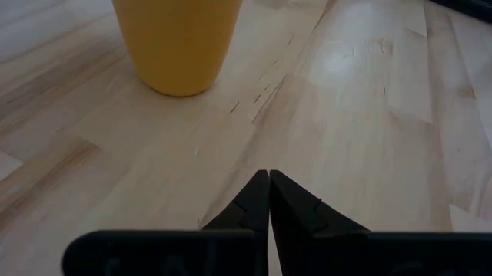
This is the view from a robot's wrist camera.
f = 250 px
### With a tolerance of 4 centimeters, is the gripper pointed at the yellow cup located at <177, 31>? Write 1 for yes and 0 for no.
0

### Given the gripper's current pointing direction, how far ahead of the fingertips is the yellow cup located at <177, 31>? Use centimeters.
4.5 centimeters

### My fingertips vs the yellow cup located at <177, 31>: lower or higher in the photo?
lower

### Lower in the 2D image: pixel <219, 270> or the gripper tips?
pixel <219, 270>

